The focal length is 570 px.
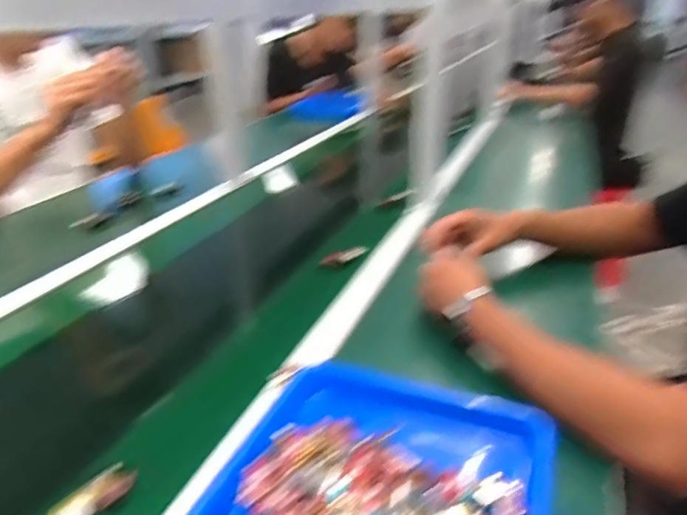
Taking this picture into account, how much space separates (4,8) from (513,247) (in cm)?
145.2

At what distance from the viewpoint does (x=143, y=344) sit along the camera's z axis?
1161 mm

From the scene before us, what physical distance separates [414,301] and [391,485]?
335mm

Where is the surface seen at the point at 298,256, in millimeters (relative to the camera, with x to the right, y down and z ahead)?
(-117, -3, 1458)

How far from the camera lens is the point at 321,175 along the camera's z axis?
204.7 cm

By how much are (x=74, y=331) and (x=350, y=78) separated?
4.695 ft

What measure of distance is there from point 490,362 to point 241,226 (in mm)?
854

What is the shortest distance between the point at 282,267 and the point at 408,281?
72.7 cm

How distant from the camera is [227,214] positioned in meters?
1.398

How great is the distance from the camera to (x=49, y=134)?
94.1 centimetres

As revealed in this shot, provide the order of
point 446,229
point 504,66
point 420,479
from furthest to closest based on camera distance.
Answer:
point 504,66 → point 446,229 → point 420,479

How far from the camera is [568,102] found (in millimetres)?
1683

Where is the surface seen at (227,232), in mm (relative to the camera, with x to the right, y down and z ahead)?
(-274, -60, 1343)

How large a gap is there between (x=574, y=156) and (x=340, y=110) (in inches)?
30.99

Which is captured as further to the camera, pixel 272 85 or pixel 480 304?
pixel 272 85

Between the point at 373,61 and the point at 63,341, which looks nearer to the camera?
the point at 63,341

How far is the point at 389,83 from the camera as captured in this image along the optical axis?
2089mm

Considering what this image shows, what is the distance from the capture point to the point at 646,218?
779 mm

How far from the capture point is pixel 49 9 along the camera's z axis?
4.964ft

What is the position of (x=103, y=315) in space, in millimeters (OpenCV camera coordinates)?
(-475, 115, 1121)

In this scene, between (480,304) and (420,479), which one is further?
(480,304)

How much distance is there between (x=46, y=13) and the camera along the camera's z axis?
1.513 meters

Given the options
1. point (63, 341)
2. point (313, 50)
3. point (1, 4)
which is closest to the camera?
point (63, 341)
